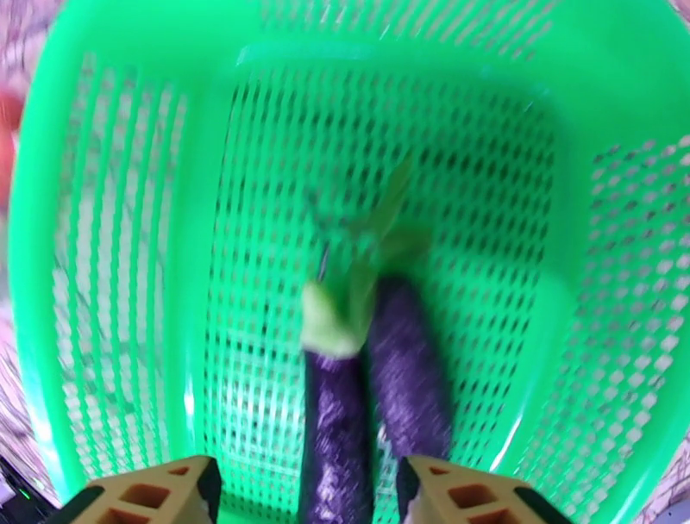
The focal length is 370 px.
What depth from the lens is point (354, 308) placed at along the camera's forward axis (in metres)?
0.162

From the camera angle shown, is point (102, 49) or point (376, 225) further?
point (376, 225)

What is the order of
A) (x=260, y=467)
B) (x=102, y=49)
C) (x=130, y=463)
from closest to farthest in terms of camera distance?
1. (x=102, y=49)
2. (x=130, y=463)
3. (x=260, y=467)

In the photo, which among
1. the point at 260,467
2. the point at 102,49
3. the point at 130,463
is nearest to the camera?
the point at 102,49

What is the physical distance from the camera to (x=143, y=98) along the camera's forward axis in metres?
0.139

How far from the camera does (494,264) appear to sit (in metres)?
0.159

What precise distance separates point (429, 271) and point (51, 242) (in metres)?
0.167

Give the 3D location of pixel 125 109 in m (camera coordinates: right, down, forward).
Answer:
(-0.088, -0.071, 0.132)

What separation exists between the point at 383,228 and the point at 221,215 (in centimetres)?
8.1

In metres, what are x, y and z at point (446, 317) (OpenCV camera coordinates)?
(0.060, 0.024, 0.168)

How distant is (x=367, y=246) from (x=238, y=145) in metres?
0.081

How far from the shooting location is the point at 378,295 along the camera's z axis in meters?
0.163

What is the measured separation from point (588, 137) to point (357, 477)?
206mm

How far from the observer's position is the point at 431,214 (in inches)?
6.32

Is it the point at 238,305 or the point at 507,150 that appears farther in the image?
the point at 238,305

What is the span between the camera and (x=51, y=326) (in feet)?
0.379

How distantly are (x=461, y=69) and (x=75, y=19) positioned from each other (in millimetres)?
172

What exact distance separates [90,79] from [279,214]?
0.111m

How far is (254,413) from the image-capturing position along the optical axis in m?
0.195

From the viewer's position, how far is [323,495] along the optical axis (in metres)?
0.161

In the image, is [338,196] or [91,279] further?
[338,196]

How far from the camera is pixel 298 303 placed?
17.9cm

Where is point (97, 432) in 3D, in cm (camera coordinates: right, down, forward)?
(-11.4, 8.3, 14.1)
